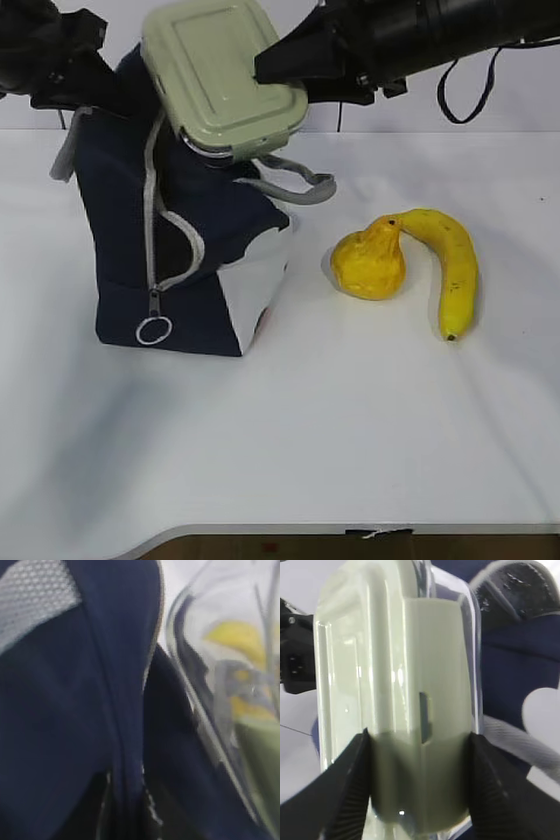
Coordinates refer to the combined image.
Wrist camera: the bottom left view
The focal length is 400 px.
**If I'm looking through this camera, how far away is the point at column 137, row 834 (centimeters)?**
10 cm

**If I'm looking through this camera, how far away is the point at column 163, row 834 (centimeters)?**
8 cm

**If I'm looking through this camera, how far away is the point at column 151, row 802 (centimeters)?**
10 cm

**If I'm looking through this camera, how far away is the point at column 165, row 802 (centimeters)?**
10 cm

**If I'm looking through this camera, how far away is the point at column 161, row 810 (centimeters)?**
9 cm

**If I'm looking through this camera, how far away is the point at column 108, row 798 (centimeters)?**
10 cm

